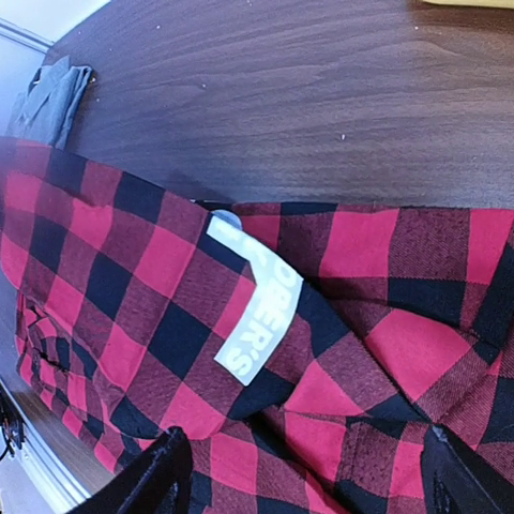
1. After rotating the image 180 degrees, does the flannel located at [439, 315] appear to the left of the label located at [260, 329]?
Yes.
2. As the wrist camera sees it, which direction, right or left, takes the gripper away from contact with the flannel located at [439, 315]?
Left.
